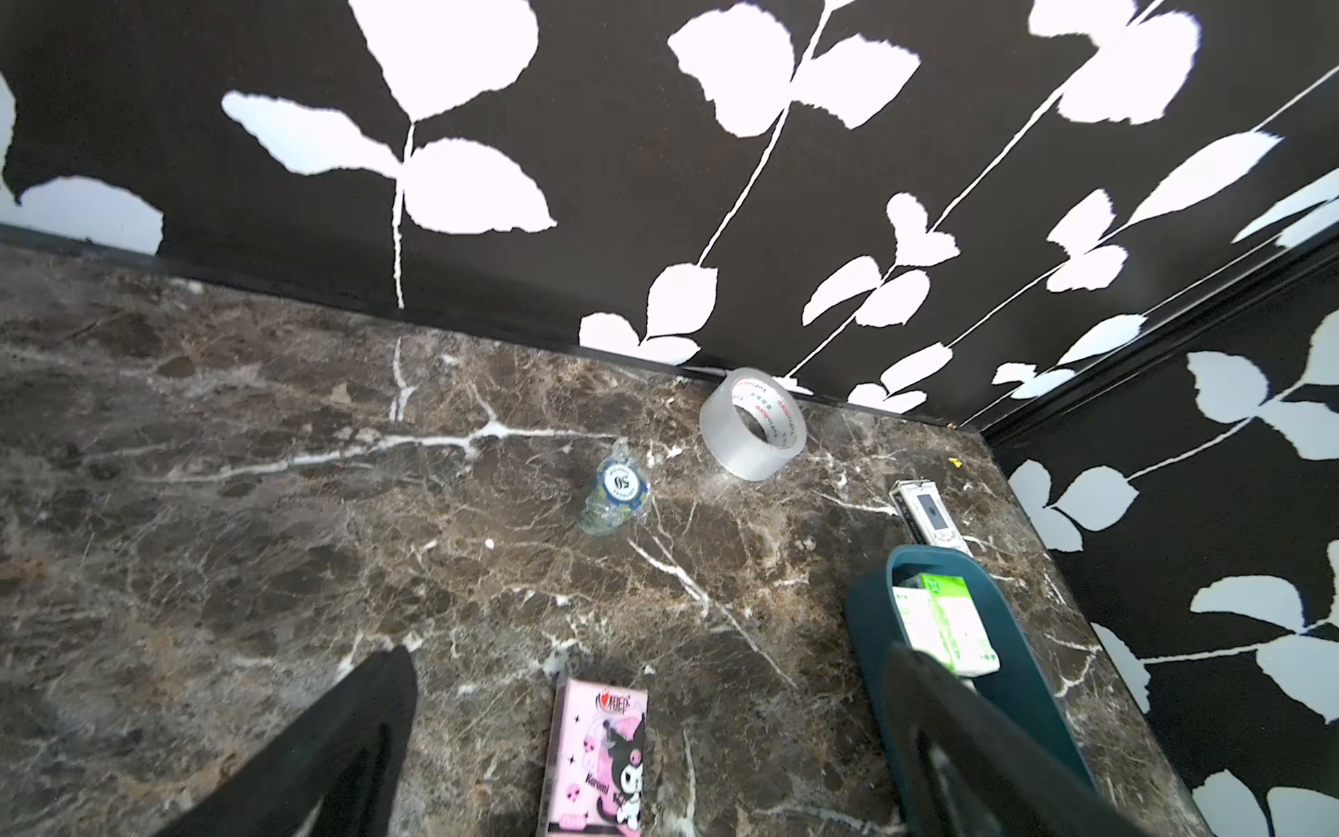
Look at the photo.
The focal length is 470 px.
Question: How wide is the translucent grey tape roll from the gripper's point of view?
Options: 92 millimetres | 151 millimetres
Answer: 92 millimetres

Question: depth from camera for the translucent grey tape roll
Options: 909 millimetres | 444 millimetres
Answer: 444 millimetres

